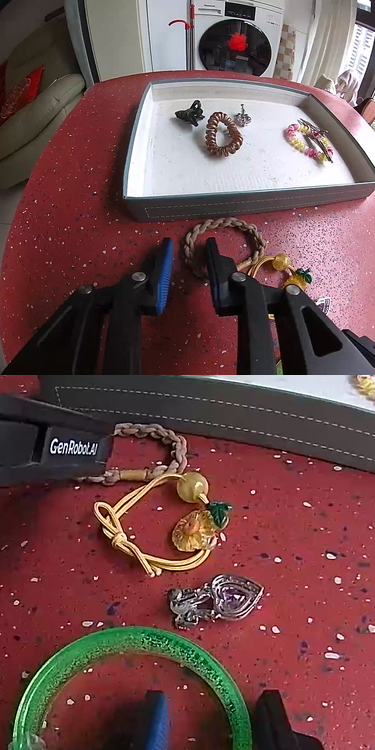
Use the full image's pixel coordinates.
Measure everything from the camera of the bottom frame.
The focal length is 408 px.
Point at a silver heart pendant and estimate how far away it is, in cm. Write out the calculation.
Location: (218, 599)
Opposite edges: (169, 606), (263, 591)
Span in the image = √((263 − 169)² + (606 − 591)²) = 95 px
Real span ≈ 3.4 cm
Depth = focal length × real span ÷ span in the image = 408 × 3.4 ÷ 95 = 14.6 cm
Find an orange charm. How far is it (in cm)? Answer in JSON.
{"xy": [155, 528], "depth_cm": 17.2}
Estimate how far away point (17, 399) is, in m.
0.073
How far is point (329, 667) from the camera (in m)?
0.140
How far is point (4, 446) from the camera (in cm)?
7.6
